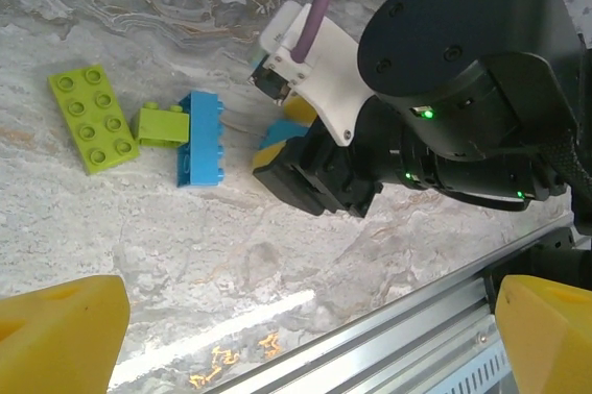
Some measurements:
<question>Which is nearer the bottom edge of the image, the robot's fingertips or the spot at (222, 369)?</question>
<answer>The spot at (222, 369) is nearer the bottom of the image than the robot's fingertips.</answer>
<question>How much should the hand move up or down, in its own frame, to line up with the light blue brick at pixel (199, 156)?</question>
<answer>Go 5.3cm down.</answer>
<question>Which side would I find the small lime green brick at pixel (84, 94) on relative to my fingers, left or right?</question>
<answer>Confirmed: left.</answer>
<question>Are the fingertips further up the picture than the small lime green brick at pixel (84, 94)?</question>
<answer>No.</answer>
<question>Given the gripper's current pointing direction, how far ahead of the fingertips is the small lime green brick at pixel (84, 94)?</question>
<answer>I'd say 16.9cm.</answer>
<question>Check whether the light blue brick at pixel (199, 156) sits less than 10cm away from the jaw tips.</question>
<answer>no</answer>
